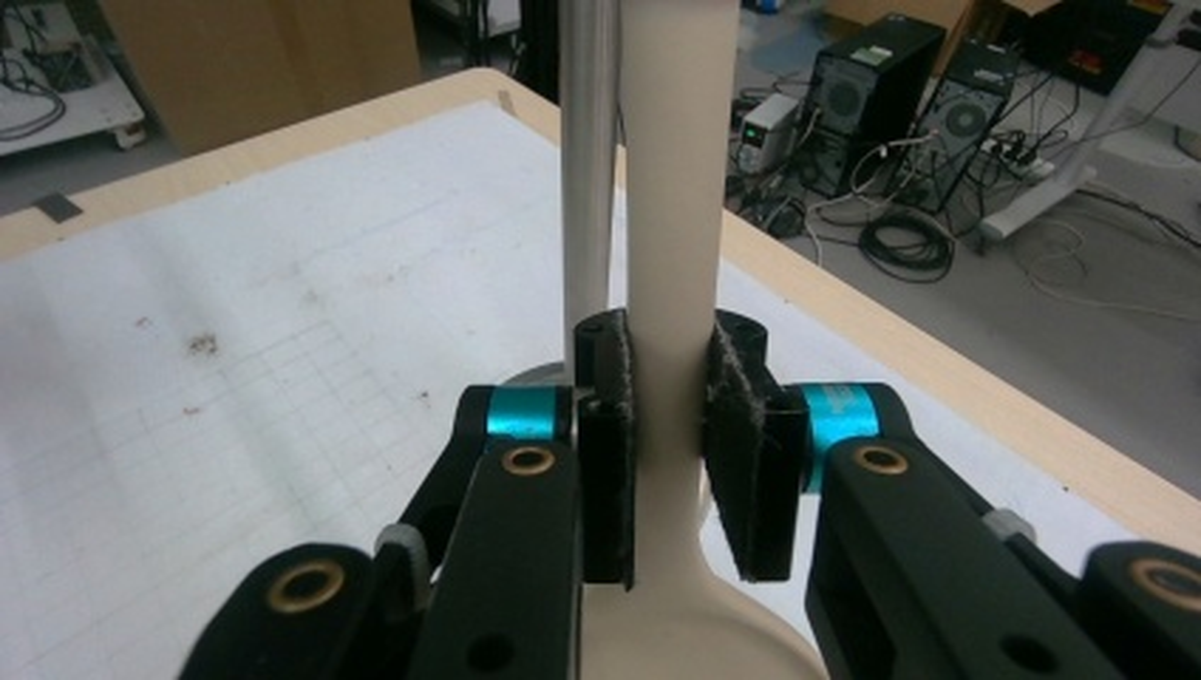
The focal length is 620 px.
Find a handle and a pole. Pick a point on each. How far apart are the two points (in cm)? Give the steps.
Handle: pixel (681, 182), depth ≈ 8.9 cm
Pole: pixel (590, 157), depth ≈ 19.8 cm
Difference across the image ≈ 3.9 cm
Depth difference = 19.8 − 8.9 = 10.9 cm
Straight-line distance = √(difference across the image² + depth difference²) = √(3.9² + 10.9²) = 11.6 cm
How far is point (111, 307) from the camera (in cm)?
42.2
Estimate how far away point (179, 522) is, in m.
0.319
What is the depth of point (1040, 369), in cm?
128.7
